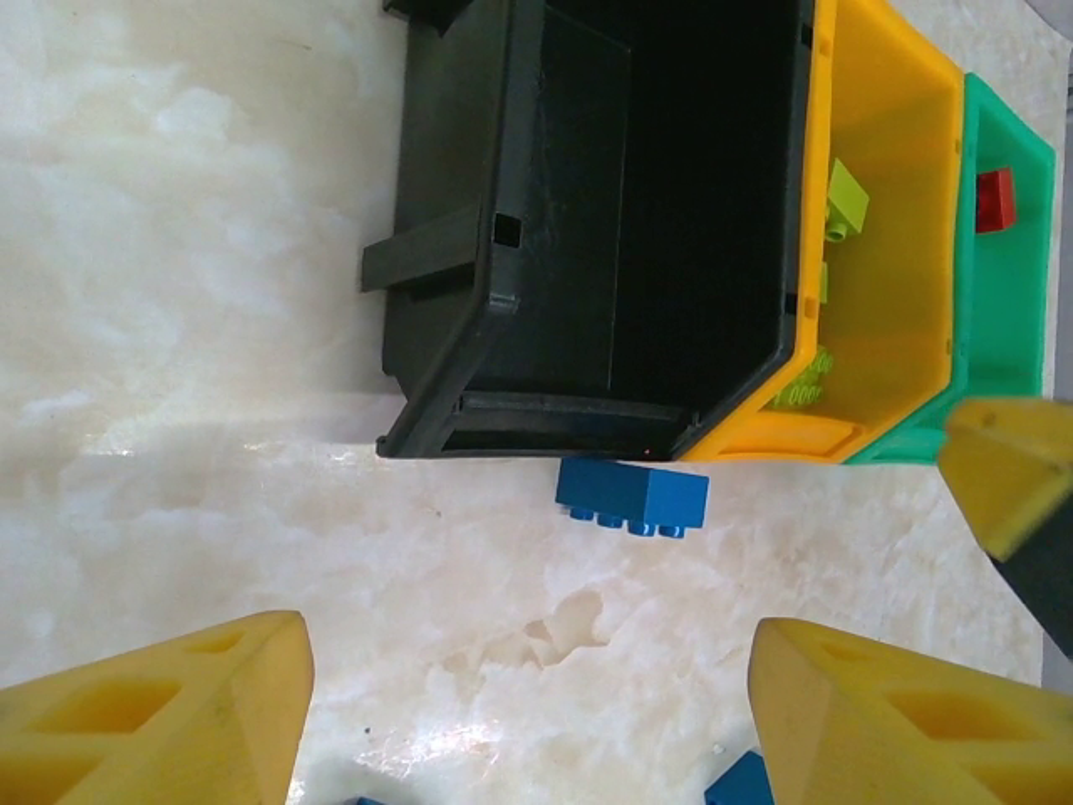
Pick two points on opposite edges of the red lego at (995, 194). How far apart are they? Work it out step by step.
Actual span ≈ 3.2 cm
Endpoints: (995, 170), (995, 230)
Span in pixels = 230 - 170 = 60 px
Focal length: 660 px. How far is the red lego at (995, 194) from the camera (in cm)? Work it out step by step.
Depth = focal length × actual span / span in pixels = 660 × 3.2 / 60 = 35.2 cm
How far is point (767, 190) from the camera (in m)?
0.218
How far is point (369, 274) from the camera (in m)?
0.202
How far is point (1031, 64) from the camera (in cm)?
54.6
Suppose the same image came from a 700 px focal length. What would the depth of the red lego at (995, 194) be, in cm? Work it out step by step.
Depth = focal length × actual span / span in pixels = 700 × 3.2 / 60 = 37.3 cm
